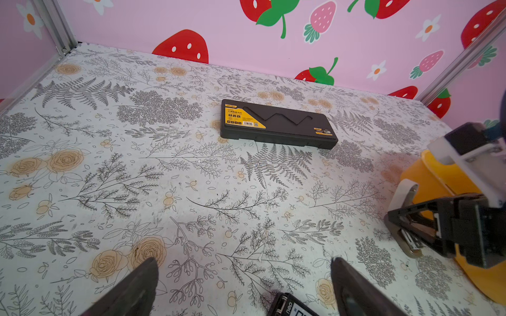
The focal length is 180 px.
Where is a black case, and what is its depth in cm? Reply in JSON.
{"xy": [292, 126], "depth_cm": 36.9}
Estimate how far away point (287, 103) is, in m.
0.469
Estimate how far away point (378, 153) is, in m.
0.419
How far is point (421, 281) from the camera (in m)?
0.254
